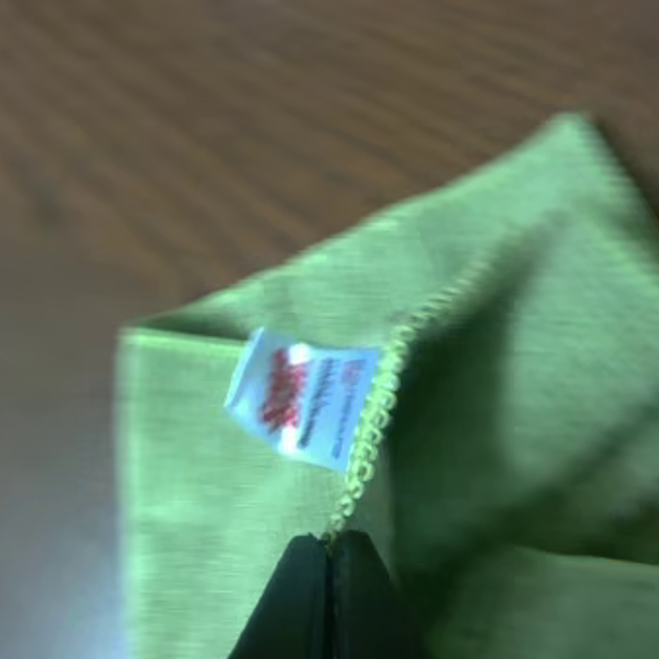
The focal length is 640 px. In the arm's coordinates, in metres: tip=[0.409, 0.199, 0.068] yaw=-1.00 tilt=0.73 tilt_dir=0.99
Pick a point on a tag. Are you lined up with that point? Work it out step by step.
Tag: pixel (298, 392)
Spot straight below the gripper: (416, 547)
Gap right in the picture ~ -0.033 m
Gap up in the picture ~ 0.041 m
Picture right, in the arm's axes = (cos(yaw), sin(yaw)) = (cos(-1.00), sin(-1.00)) = (0.540, -0.841)
Picture up, in the arm's axes = (-sin(yaw), cos(yaw)) = (0.841, 0.540)
Move = gap right * picture right + gap up * picture up = -0.033 * (0.540, -0.841) + 0.041 * (0.841, 0.540) = (0.017, 0.050) m
Target = tip + move = (0.409, 0.199) + (0.017, 0.050) = (0.426, 0.249) m
Distance to move = sqrt(0.017**2 + 0.050**2) = 0.053 m
Lined up (within 0.02 m)? 0.053 >= 0.02, so no
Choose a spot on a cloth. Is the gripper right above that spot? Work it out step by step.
Cloth: pixel (585, 364)
Spot straight below the gripper: (416, 547)
Gap right in the picture ~ 0.043 m
Gap up in the picture ~ 0.043 m
Picture right, in the arm's axes = (cos(yaw), sin(yaw)) = (cos(-1.00), sin(-1.00)) = (0.540, -0.841)
Picture up, in the arm's axes = (-sin(yaw), cos(yaw)) = (0.841, 0.540)
Move = gap right * picture right + gap up * picture up = 0.043 * (0.540, -0.841) + 0.043 * (0.841, 0.540) = (0.059, -0.013) m
Target = tip + move = (0.409, 0.199) + (0.059, -0.013) = (0.468, 0.186) m
Distance to move = sqrt(0.059**2 + (-0.013)**2) = 0.060 m
Lined up (within 0.02 m)? 0.060 >= 0.02, so no
